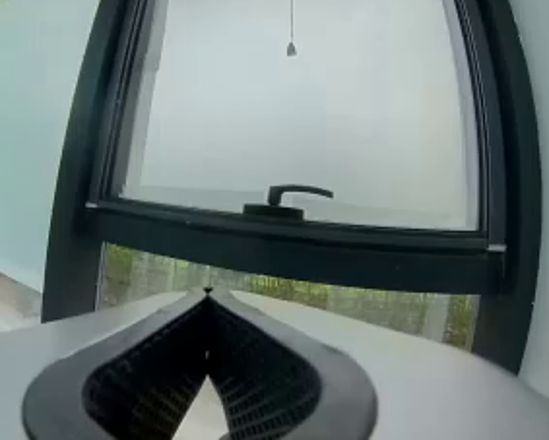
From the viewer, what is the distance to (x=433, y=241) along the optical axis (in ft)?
1.67

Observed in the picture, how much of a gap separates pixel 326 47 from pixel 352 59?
0.207ft

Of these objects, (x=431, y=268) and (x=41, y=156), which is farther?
(x=41, y=156)

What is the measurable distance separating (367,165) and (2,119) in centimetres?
117.1

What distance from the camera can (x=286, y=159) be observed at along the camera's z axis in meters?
0.61

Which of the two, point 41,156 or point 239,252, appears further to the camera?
point 41,156

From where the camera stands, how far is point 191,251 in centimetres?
57.6

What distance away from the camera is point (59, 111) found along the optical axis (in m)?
0.66

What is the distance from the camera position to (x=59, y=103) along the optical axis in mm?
662

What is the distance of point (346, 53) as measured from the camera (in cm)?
58.6

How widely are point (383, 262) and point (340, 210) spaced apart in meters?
0.13

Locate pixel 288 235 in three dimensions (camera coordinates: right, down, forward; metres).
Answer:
(0.025, 0.028, 0.549)

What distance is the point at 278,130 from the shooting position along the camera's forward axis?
607mm

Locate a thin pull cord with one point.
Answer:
(291, 53)

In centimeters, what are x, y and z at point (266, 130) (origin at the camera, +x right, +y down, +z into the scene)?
(-1.3, -18.9, 61.0)

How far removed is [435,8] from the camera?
21.80 inches

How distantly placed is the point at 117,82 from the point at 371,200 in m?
0.63
